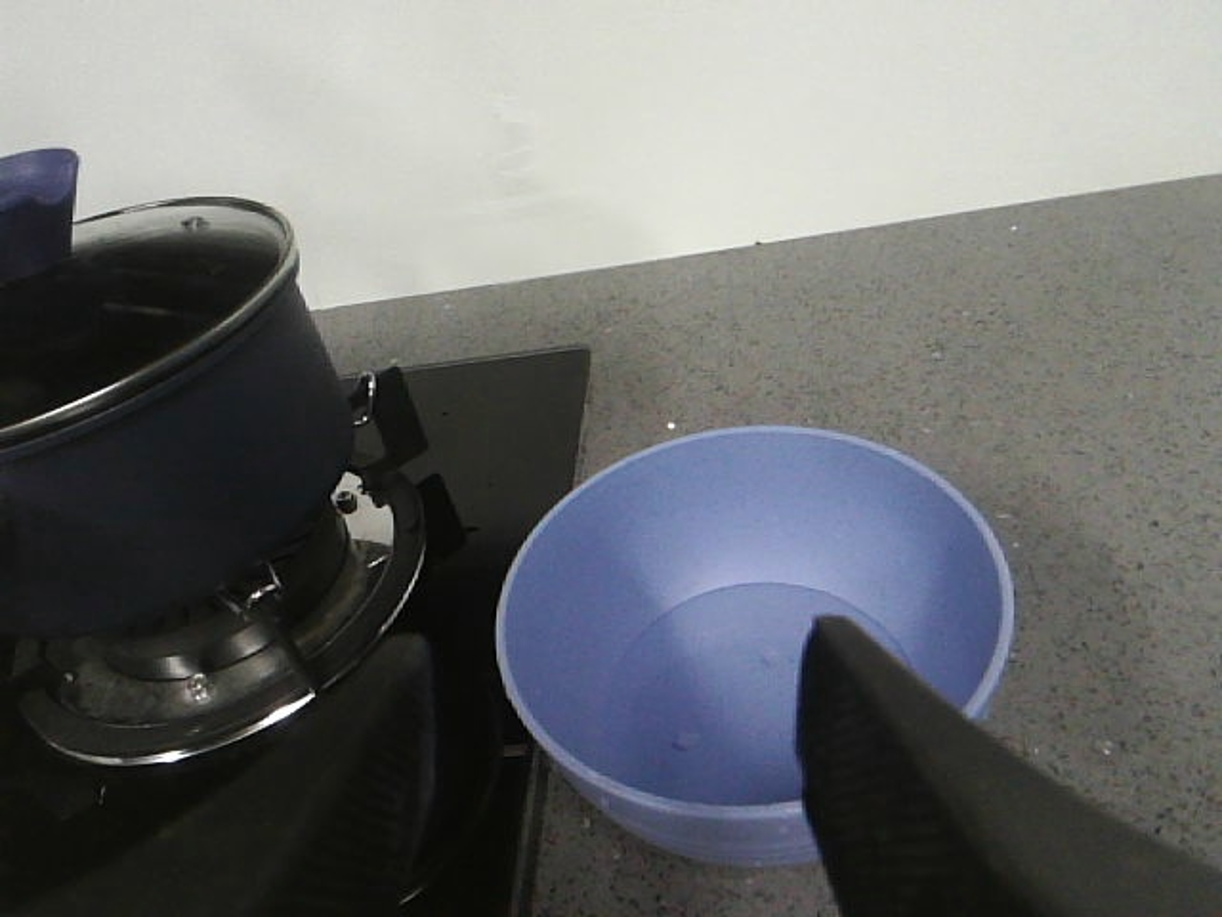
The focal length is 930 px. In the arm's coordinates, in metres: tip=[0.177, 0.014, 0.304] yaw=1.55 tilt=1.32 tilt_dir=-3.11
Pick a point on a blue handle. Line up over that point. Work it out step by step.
Blue handle: at (41, 176)
Where the gripper would land: below the image
Error right in the image ≈ -0.195 m
Error up in the image ≈ 0.244 m
Image right, in the arm's axes = (cos(yaw), sin(yaw)) = (cos(1.55), sin(1.55)) = (0.021, 1.000)
Image up, in the arm's axes = (-sin(yaw), cos(yaw)) = (-1.000, 0.021)
Move = error right × image right + error up × image up = -0.195 × (0.021, 1.000) + 0.244 × (-1.000, 0.021) = (-0.248, -0.190) m
New position = tip + move = (0.177, 0.014) + (-0.248, -0.190) = (-0.071, -0.176) m
Distance to move = √((-0.248)² + (-0.190)²) = 0.312 m
Lined up to begin with (within 0.02 m)? 0.312 ≥ 0.02, so no
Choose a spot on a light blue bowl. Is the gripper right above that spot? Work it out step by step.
Light blue bowl: at (663, 597)
Where the gripper would land: below the image
Error right in the image ≈ -0.014 m
Error up in the image ≈ 0.177 m
Image right, in the arm's axes = (cos(yaw), sin(yaw)) = (cos(1.55), sin(1.55)) = (0.021, 1.000)
Image up, in the arm's axes = (-sin(yaw), cos(yaw)) = (-1.000, 0.021)
Move = error right × image right + error up × image up = -0.014 × (0.021, 1.000) + 0.177 × (-1.000, 0.021) = (-0.177, -0.010) m
New position = tip + move = (0.177, 0.014) + (-0.177, -0.010) = (0.000, 0.004) m
Distance to move = √((-0.177)² + (-0.010)²) = 0.177 m
Lined up (within 0.02 m)? 0.177 ≥ 0.02, so no
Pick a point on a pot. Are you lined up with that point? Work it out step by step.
Pot: at (176, 415)
Where the gripper would land: below the image
Error right in the image ≈ -0.142 m
Error up in the image ≈ 0.163 m
Image right, in the arm's axes = (cos(yaw), sin(yaw)) = (cos(1.55), sin(1.55)) = (0.021, 1.000)
Image up, in the arm's axes = (-sin(yaw), cos(yaw)) = (-1.000, 0.021)
Move = error right × image right + error up × image up = -0.142 × (0.021, 1.000) + 0.163 × (-1.000, 0.021) = (-0.166, -0.139) m
New position = tip + move = (0.177, 0.014) + (-0.166, -0.139) = (0.011, -0.125) m
Distance to move = √((-0.166)² + (-0.139)²) = 0.217 m
Lined up (within 0.02 m)? 0.217 ≥ 0.02, so no
